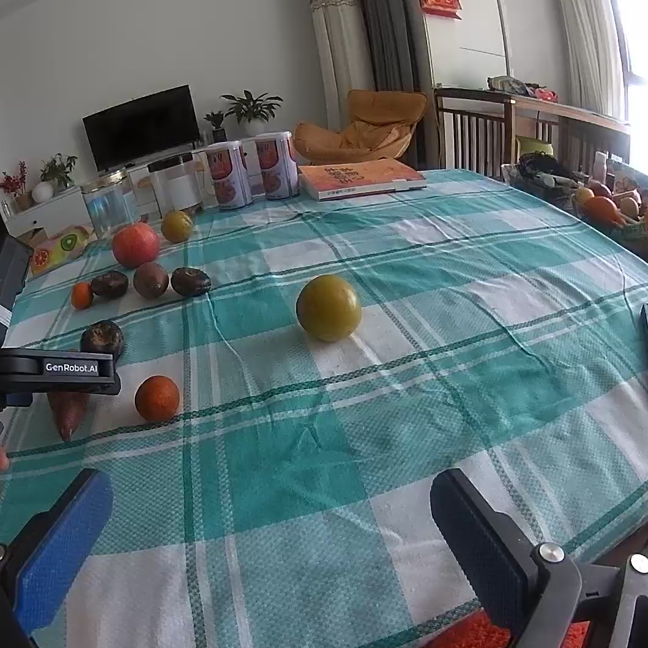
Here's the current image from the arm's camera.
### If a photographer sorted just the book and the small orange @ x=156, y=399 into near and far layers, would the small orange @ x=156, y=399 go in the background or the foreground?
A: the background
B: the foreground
B

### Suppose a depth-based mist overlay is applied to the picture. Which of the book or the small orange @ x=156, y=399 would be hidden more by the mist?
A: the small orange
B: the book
B

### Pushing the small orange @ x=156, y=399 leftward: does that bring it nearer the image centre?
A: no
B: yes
A

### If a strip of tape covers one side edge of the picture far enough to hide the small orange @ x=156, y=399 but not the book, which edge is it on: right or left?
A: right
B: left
B

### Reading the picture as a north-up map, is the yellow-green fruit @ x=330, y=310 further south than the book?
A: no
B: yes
B

